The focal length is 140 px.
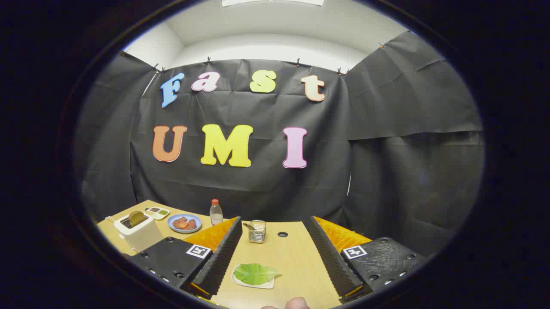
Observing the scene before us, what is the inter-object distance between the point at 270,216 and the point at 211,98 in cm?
110.2

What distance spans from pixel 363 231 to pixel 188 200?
124.1 centimetres

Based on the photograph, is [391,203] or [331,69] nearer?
[391,203]

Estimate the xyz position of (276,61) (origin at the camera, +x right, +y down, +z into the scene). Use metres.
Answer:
(-0.019, -0.933, 0.900)

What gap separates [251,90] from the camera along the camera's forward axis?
0.897 meters

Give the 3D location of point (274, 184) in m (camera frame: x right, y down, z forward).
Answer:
(-0.033, 0.216, 0.928)

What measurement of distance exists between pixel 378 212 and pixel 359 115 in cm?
74.0

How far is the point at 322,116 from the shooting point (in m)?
0.923

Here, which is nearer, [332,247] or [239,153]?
[332,247]

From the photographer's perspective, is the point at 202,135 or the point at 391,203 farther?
the point at 202,135

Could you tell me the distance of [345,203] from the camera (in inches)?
35.76

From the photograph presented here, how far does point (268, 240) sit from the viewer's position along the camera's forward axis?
0.575 metres

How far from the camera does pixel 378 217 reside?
566 mm

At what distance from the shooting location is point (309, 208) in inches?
37.78

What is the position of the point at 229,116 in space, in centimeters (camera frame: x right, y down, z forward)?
(-34.8, -32.8, 88.3)

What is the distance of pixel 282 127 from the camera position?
934 millimetres

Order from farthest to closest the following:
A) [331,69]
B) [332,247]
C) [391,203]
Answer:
[331,69]
[391,203]
[332,247]

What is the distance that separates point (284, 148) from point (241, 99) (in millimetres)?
518

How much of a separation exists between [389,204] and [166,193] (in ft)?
4.898

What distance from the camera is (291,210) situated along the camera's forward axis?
0.961 m

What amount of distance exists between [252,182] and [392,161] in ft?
2.875

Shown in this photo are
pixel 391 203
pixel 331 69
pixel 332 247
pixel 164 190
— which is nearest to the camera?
pixel 332 247

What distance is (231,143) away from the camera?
35.25 inches
